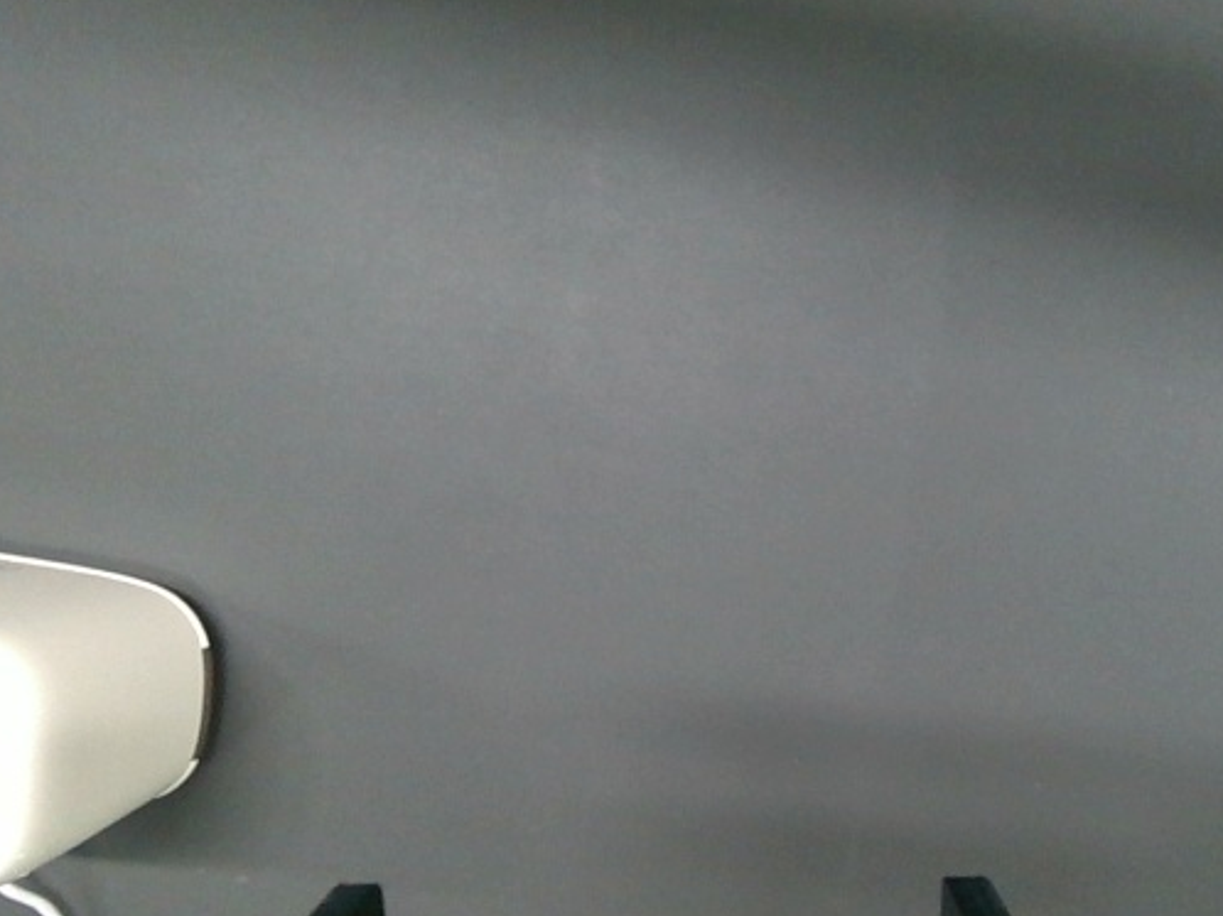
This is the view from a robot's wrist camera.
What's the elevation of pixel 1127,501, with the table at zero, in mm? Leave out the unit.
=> 0
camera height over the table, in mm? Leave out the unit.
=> 575
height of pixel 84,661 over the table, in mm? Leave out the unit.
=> 116
